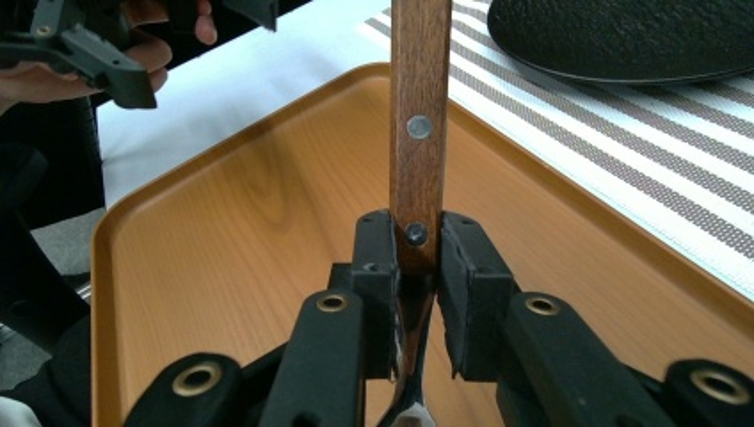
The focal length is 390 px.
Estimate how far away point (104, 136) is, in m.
0.397
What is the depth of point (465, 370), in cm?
7.6
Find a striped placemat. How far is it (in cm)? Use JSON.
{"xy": [649, 145], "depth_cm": 22.3}
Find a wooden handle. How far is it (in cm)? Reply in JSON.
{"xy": [420, 54], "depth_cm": 8.2}
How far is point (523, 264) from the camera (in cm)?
19.4
